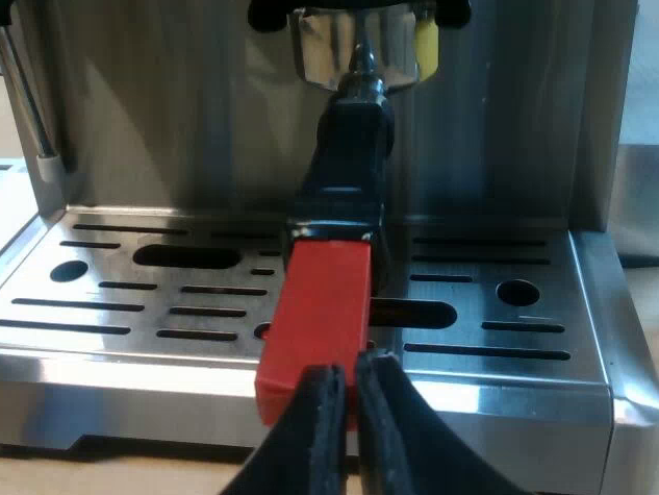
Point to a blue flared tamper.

no blue flared tamper in view

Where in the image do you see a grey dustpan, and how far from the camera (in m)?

not in frame

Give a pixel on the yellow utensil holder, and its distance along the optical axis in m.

not found

